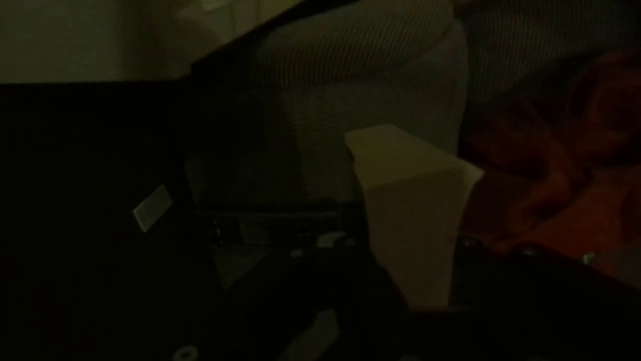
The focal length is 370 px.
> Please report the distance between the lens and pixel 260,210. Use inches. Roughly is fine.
16 inches
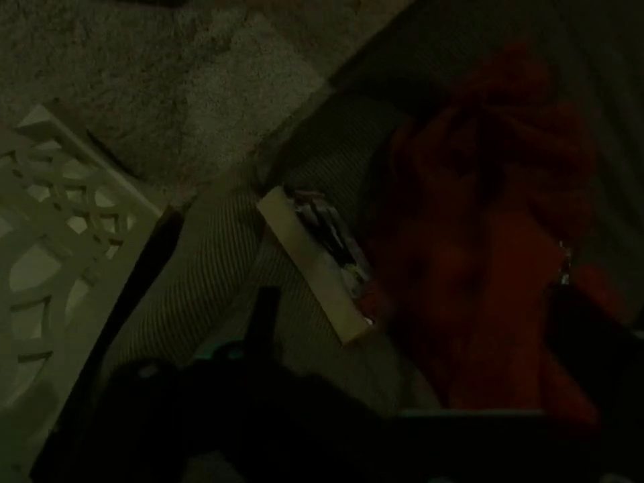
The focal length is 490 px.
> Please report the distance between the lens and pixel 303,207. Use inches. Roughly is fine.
21 inches
